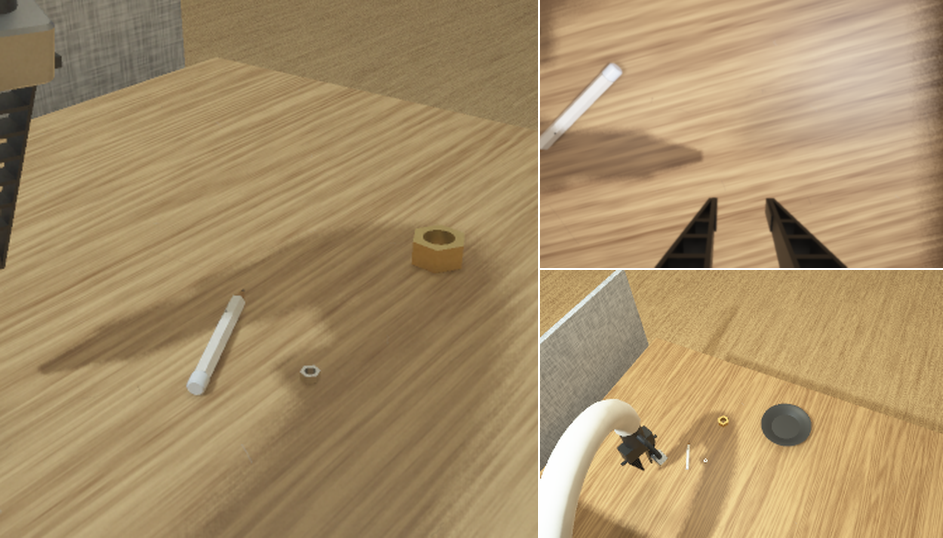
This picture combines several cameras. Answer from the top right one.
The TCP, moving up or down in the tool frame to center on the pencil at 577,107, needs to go 43 mm up.
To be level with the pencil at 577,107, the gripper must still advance 59 mm.
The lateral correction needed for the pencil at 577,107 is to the left.
